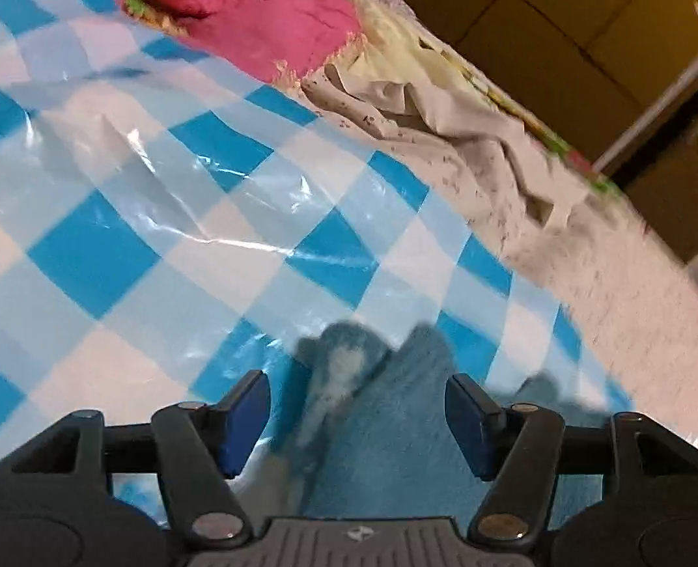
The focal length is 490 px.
Q1. What's the depth to the blue-and-white checked plastic sheet at x=62, y=222? Answer in inches. Number only.
A1. 8.8

Q2. What's the depth to pixel x=394, y=211? Answer in inches. Number only.
A2. 14.3

Q3. What's the depth to the teal knitted garment at x=388, y=443? Answer in inches. Number only.
A3. 8.5

Q4. What's the depth to pixel x=153, y=323? Answer in inches. Number only.
A4. 9.0

Q5. What's the depth to pixel x=401, y=13? Answer in inches. Number only.
A5. 34.3

